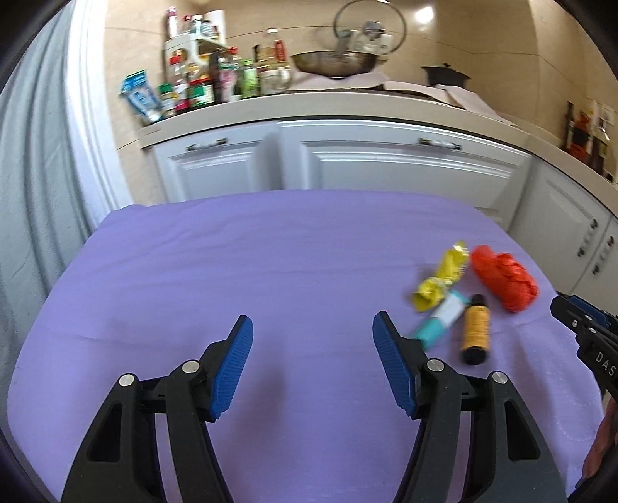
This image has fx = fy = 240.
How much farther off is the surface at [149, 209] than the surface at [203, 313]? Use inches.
Roughly 6.6 inches farther from the camera.
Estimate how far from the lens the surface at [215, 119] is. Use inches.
Roughly 18.8 inches.
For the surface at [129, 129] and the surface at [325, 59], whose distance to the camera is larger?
The surface at [325, 59], by depth.
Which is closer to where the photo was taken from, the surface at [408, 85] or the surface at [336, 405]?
The surface at [336, 405] is in front.
